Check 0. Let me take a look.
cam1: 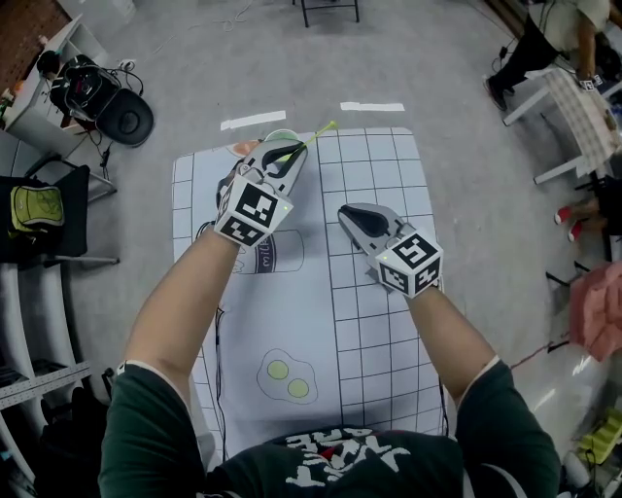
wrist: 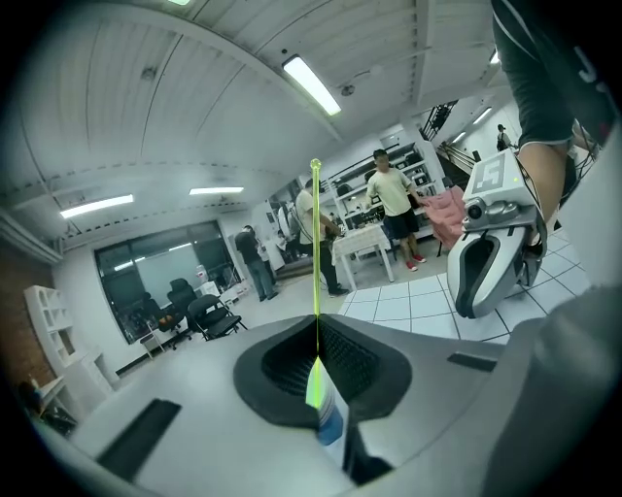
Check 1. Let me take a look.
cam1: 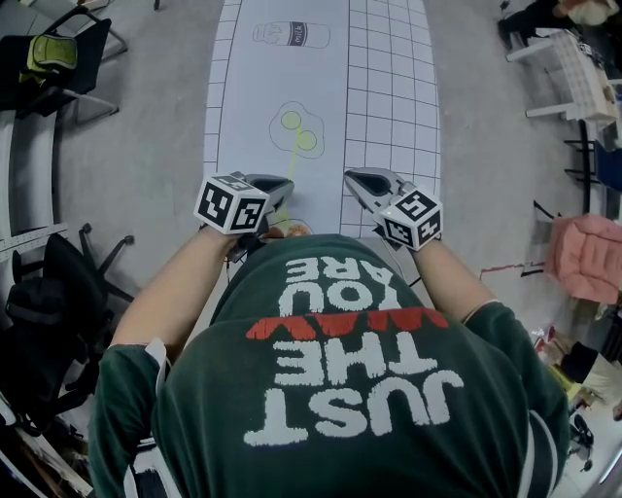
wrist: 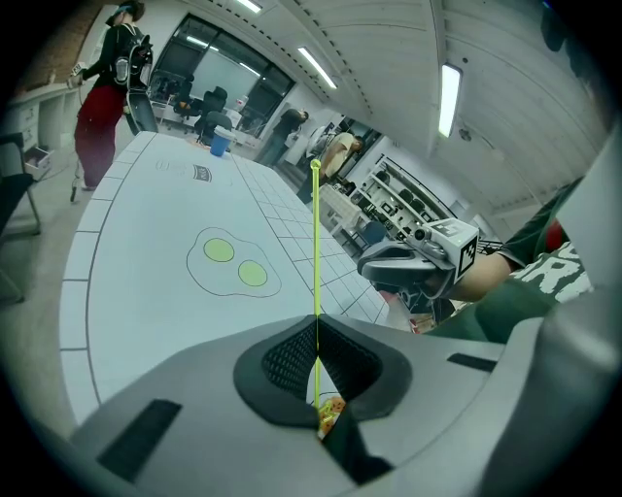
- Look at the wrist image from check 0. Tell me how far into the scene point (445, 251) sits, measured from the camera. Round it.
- Depth: 1.8 m.
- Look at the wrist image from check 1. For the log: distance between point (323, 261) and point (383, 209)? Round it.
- Best guess: 3.2 m.
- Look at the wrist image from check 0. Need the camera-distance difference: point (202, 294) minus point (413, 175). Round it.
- About 0.7 m further away.
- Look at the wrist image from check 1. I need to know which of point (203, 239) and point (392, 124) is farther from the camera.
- Point (392, 124) is the more distant one.
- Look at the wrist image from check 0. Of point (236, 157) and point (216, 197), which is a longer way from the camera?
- Point (216, 197) is the farther one.
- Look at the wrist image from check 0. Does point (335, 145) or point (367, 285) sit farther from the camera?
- That would be point (335, 145).
